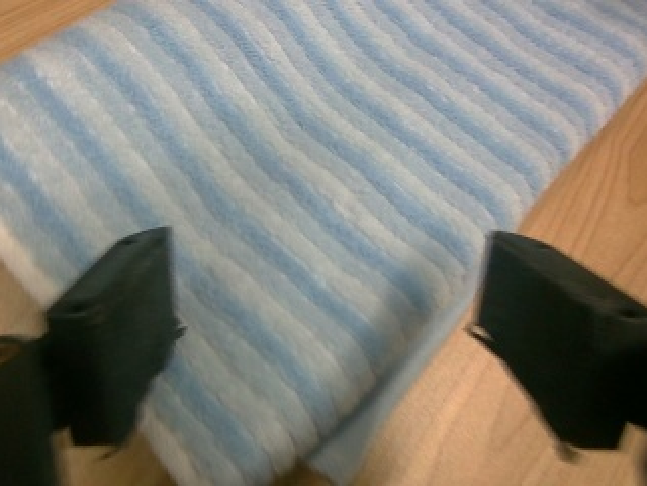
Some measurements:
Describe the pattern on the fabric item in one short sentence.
It has parallel stripes in alternating shades of blue and white.

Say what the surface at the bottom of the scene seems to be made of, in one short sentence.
The surface seems to be made of light brown wood or a wood-look laminate.

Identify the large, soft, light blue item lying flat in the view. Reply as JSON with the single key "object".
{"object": "towel"}

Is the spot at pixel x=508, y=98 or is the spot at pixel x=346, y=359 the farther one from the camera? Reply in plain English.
The spot at pixel x=508, y=98 is further.

